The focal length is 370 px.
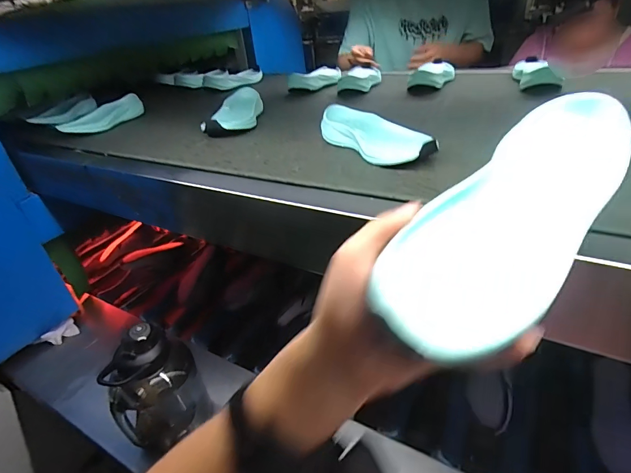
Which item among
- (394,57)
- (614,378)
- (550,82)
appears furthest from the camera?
(394,57)

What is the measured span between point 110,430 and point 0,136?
2.039 ft

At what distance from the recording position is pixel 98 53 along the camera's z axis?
93.5 cm

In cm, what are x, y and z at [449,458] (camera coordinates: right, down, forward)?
(22.4, 37.1, 61.3)

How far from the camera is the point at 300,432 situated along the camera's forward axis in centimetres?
20.6

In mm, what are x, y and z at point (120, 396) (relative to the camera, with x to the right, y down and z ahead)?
(-292, 239, 547)

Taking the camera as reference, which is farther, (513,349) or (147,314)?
(147,314)

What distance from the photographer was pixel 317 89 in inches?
36.65

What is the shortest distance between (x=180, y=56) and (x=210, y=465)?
3.967ft

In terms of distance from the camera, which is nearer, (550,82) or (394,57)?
(550,82)

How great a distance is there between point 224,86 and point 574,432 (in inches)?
43.96

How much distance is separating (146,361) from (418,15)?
139.3cm

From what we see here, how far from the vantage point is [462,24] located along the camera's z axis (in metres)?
1.37

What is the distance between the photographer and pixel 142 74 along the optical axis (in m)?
1.08

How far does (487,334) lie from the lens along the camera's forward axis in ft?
0.61

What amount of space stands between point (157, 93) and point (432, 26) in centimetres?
100.0

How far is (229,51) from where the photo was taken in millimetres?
1277

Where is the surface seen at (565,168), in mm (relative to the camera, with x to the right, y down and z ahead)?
(160, -44, 235)

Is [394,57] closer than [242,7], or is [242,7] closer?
[242,7]

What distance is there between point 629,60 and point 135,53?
1.53m

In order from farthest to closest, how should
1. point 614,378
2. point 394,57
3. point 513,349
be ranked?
point 394,57
point 614,378
point 513,349

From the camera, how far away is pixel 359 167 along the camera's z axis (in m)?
0.50

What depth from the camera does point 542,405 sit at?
24.82 inches
